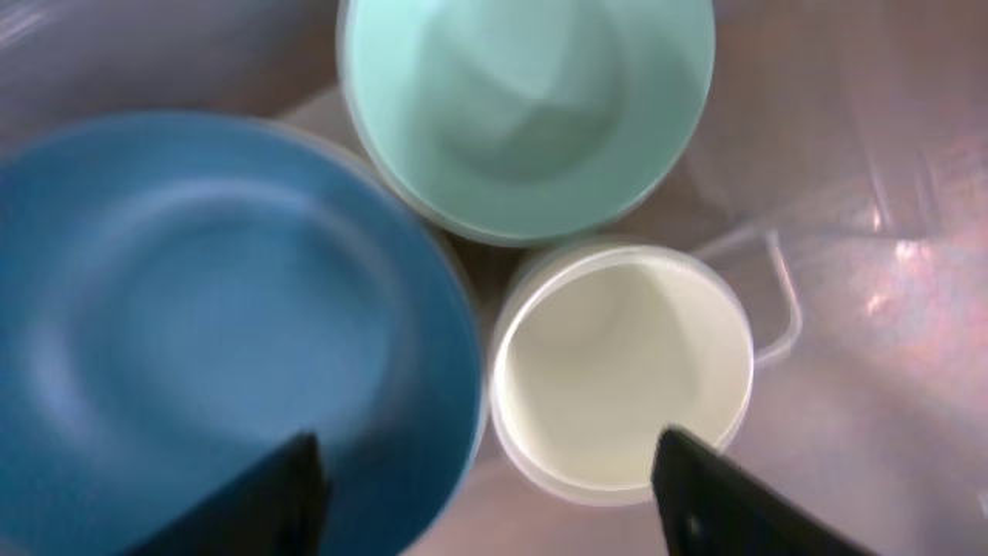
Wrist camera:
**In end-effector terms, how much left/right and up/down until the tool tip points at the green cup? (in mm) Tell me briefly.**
14 millimeters right and 46 millimeters up.

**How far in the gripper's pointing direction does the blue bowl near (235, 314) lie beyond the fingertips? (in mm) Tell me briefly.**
128 millimeters or so.

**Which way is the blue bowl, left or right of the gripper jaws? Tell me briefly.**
Looks like left.

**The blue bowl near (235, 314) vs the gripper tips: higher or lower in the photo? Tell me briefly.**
The blue bowl near (235, 314) is higher in the photo.

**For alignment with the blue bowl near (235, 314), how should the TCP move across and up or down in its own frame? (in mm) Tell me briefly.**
Move the gripper 119 millimeters left and 43 millimeters down.

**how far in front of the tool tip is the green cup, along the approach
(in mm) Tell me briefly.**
Approx. 159 millimeters.

